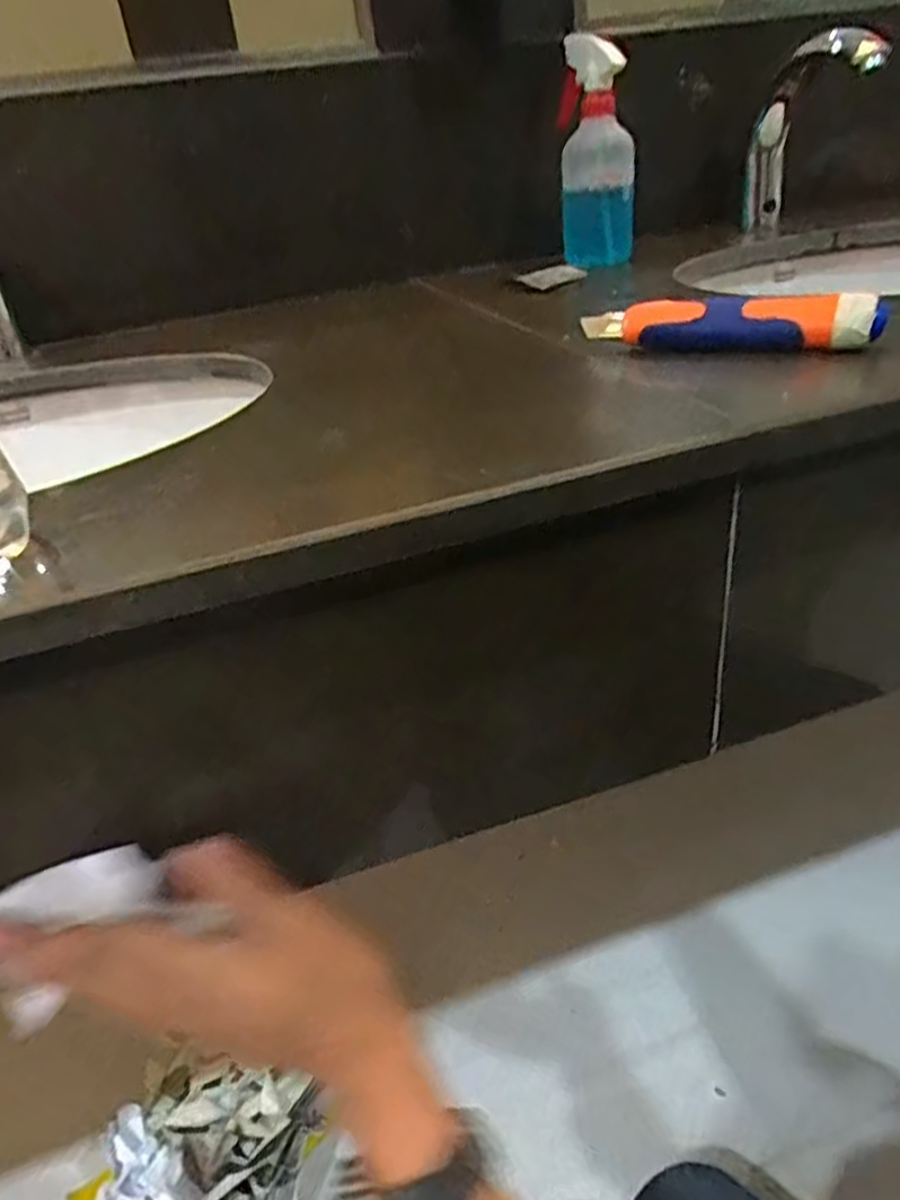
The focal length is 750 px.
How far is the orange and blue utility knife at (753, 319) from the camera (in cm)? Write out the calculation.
Opposite edges: (581, 328), (888, 321)
Real size parallel to the image plane ≈ 17.8 cm
Size in pixels = sqrt((888 - 581)^2 + (328 - 321)^2) = 307 px
Depth = focal length * real size / size in pixels = 750 * 17.8 / 307 = 43.5 cm
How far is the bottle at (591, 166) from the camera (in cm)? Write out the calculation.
Opposite edges: (591, 33), (602, 268)
Real size parallel to the image plane ≈ 22.2 cm
Size in pixels = sqrt((602 - 591)^2 + (268 - 33)^2) = 235 px
Depth = focal length * real size / size in pixels = 750 * 22.2 / 235 = 70.9 cm
